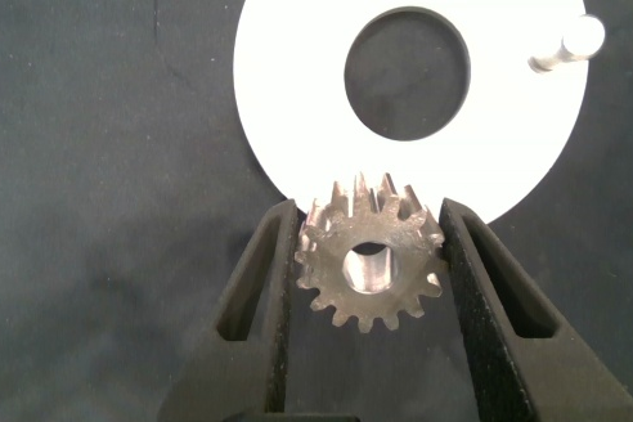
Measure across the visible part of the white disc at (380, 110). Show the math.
Real size ~ 13.5 cm
Opposite edges: (239, 110), (578, 110)
Size in the image = 578 - 239 = 339 px
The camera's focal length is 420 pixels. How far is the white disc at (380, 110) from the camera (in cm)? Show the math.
Depth = focal length * real size / size in the image = 420 * 13.5 / 339 = 16.7 cm
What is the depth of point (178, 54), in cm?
17.3
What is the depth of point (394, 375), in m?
0.204
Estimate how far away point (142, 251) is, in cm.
19.4
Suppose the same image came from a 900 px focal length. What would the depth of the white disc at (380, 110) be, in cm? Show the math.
Depth = focal length * real size / size in the image = 900 * 13.5 / 339 = 35.8 cm
